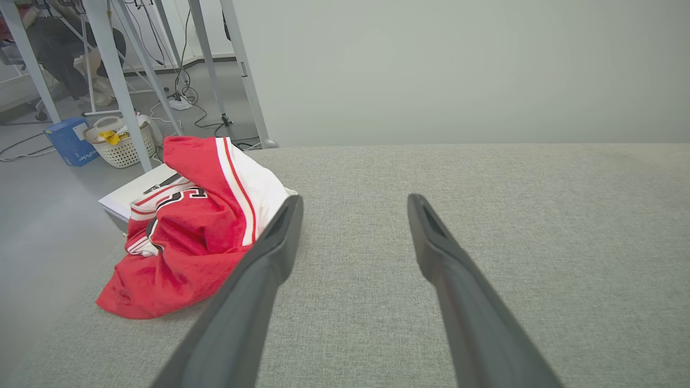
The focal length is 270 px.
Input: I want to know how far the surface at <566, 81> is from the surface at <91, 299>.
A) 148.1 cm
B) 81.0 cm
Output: B) 81.0 cm
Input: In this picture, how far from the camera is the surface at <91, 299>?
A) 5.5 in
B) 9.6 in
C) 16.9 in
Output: B) 9.6 in
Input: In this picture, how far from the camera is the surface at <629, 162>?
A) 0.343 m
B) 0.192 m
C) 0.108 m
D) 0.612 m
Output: A) 0.343 m
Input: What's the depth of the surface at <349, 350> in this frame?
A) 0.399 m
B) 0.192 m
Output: B) 0.192 m
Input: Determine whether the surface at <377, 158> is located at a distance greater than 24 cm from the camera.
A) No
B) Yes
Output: B) Yes
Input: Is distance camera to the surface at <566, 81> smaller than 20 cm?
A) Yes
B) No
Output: B) No
